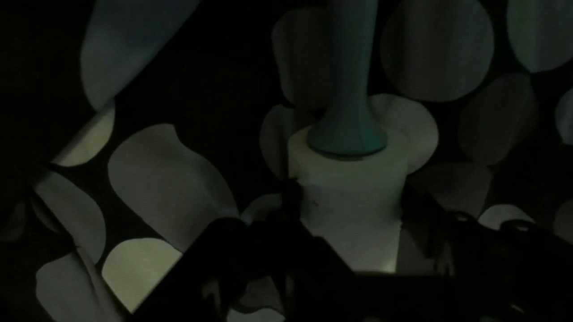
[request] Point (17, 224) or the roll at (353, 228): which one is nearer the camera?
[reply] The roll at (353, 228), it seems.
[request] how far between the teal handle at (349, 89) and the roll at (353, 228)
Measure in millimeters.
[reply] Estimated: 63 millimeters.
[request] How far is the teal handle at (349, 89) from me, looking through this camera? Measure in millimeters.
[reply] 148 millimeters from the camera.
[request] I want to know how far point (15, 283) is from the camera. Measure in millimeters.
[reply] Depth: 228 millimeters.
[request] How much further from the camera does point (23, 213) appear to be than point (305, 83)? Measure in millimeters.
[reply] Just about 30 millimeters.
